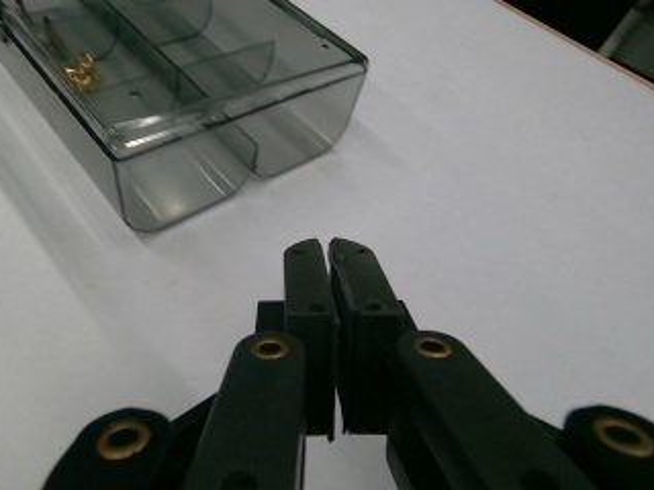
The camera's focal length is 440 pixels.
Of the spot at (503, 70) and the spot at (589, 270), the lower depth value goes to the spot at (589, 270).
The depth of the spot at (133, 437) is 6 centimetres.
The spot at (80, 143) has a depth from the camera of 16 centimetres.
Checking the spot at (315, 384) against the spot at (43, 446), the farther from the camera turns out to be the spot at (43, 446).
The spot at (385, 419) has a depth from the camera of 8 centimetres.
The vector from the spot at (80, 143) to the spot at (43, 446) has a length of 10 centimetres.
